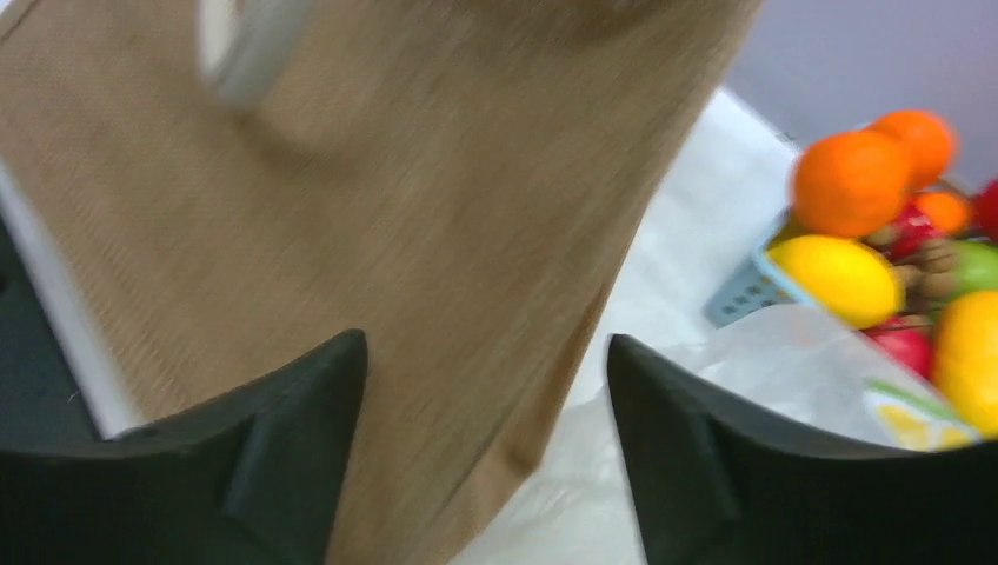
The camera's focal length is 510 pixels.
### Is the blue basket near (757, 288) beyond where the jaws end up after a 0.3 m advance along their pointing direction? (yes/no)
no

### Let me know the depth of the orange fruit near (850, 177). [m] Leave out the unit.
0.342

### Sideways, where's the lemon near (843, 273) compared to the fingertips, in m?
right 0.241

